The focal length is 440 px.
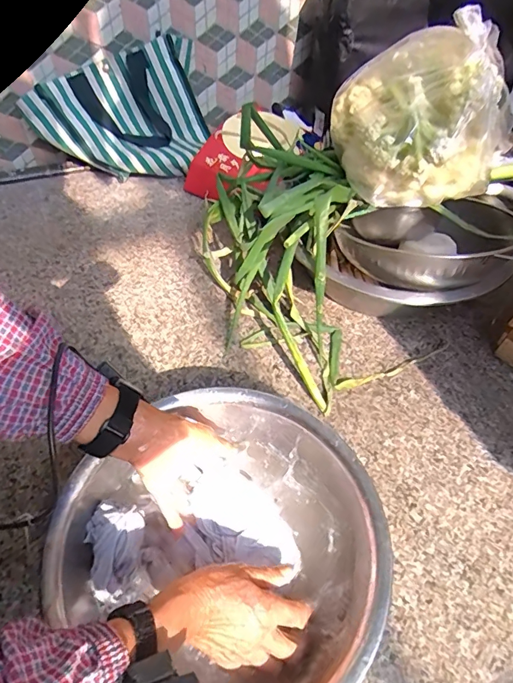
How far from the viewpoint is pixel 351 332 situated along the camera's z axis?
0.771 meters

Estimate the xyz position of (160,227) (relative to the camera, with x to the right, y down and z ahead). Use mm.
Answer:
(-211, -252, 958)

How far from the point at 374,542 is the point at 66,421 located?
1.089ft

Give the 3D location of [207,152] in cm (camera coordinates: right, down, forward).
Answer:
(-11.7, -44.6, 102.5)

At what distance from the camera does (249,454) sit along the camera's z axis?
0.572 m

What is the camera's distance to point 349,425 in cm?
65.5

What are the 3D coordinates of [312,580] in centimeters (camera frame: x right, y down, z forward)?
(6.3, 27.0, 49.2)

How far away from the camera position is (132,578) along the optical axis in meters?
0.480

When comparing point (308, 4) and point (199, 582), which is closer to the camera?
point (199, 582)

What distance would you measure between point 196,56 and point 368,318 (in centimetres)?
76.3

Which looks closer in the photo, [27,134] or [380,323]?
[380,323]

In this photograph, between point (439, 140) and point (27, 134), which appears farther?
point (27, 134)

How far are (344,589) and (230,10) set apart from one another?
46.46 inches

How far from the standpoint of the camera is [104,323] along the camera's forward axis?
76.2 cm

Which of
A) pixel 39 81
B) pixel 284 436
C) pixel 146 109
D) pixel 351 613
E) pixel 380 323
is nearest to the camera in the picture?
pixel 351 613

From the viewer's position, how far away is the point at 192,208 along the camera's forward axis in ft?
3.281

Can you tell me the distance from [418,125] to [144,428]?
56.0 centimetres

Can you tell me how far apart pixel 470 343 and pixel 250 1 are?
3.029ft

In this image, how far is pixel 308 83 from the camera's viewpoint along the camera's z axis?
120.7cm

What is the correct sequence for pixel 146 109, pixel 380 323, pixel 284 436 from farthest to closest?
pixel 146 109 → pixel 380 323 → pixel 284 436

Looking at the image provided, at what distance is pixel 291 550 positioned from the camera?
0.514m

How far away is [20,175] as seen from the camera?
3.395 ft

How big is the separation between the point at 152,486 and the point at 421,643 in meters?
0.347
